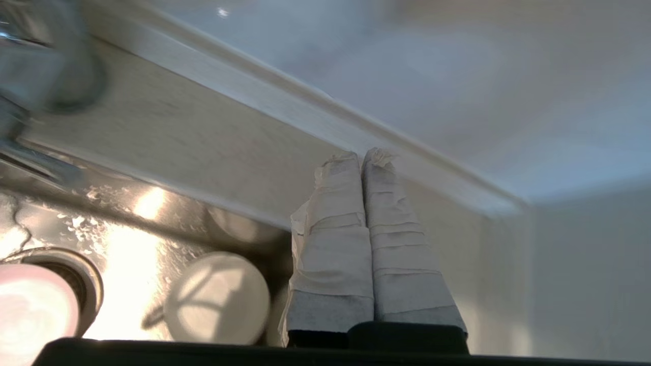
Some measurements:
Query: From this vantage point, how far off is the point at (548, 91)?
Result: About 20.4 centimetres.
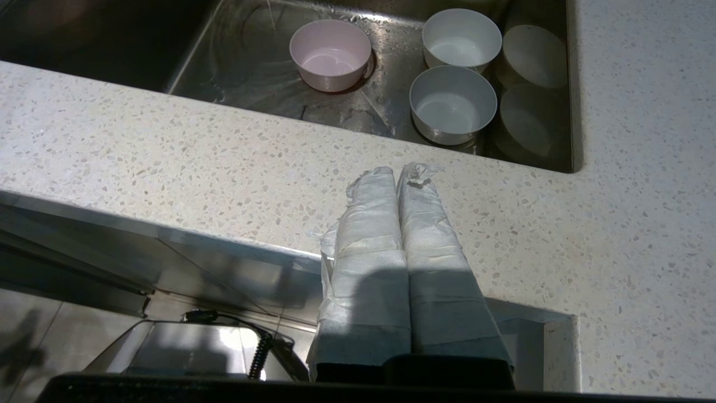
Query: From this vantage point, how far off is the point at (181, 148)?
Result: About 24.4 centimetres.
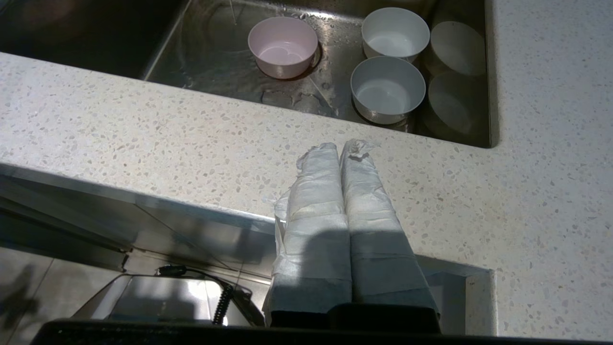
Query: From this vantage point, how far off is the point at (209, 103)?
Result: About 25.5 centimetres.
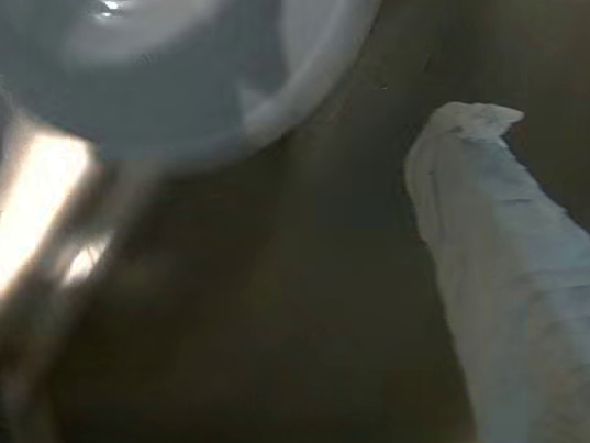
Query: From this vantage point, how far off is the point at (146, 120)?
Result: About 22.8 centimetres.
